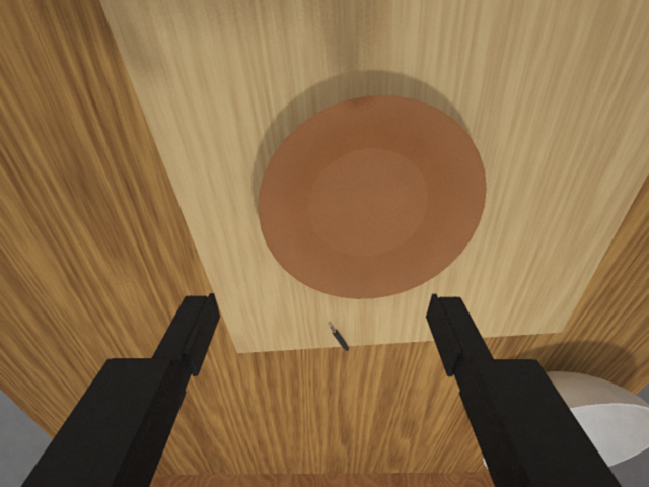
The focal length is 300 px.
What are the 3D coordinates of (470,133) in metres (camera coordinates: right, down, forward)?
(0.104, -0.078, 0.216)

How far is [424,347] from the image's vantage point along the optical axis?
35.1 cm

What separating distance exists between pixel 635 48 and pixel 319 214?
0.23m

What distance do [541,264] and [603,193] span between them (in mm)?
75

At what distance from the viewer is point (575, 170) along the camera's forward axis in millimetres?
233

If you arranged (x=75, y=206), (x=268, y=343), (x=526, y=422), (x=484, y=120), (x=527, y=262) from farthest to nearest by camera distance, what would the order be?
(x=268, y=343)
(x=527, y=262)
(x=75, y=206)
(x=484, y=120)
(x=526, y=422)

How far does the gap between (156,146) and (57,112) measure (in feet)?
0.21

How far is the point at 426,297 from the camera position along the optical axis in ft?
1.00

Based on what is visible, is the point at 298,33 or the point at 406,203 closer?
the point at 298,33

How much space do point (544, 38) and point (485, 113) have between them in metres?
0.05

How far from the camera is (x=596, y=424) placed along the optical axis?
1.300 ft

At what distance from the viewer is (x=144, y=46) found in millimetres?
184

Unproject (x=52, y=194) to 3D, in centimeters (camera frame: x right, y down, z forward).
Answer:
(-21.4, -3.9, 23.8)

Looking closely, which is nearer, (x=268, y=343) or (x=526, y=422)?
(x=526, y=422)

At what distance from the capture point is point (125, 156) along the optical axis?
0.728ft

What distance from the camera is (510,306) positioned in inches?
12.40

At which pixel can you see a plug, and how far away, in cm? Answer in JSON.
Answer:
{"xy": [339, 338], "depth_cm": 32.9}

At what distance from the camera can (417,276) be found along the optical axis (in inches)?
10.49

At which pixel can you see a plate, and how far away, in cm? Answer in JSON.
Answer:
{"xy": [372, 197], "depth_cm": 23.8}
